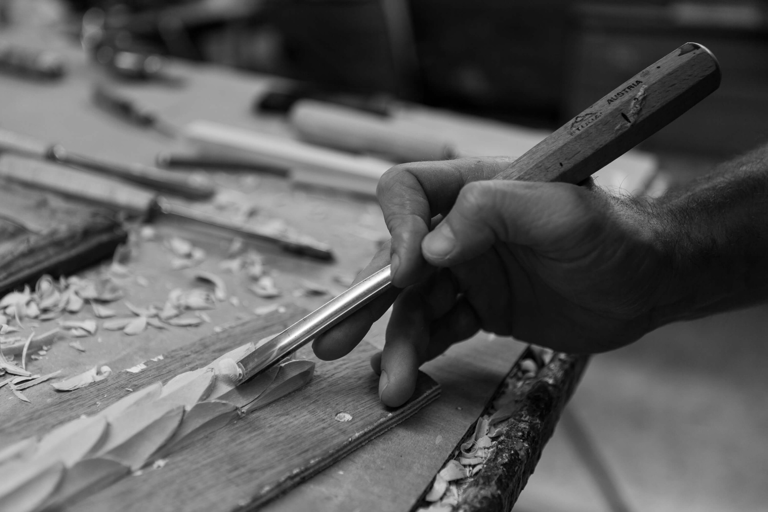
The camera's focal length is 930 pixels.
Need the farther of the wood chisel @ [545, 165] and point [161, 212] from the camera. Point [161, 212].
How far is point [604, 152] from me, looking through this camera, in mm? 394 millimeters.
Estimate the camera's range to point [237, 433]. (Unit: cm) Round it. 39 centimeters.
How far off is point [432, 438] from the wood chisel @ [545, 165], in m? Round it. 0.13 meters.
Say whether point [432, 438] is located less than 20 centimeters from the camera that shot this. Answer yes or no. No.
